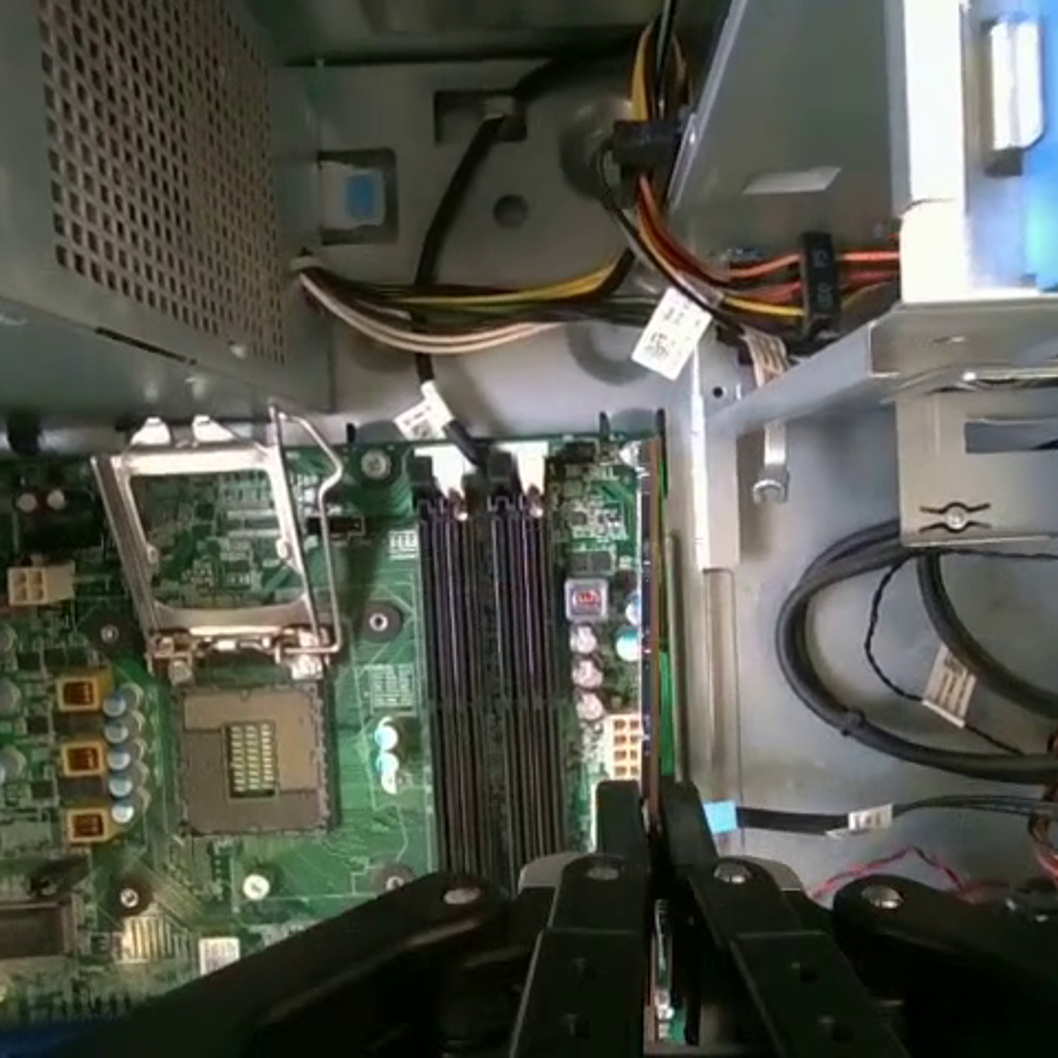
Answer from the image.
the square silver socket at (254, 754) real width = 0.040 m
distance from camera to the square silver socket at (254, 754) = 0.241 m
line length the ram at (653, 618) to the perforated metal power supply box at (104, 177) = 0.159 m
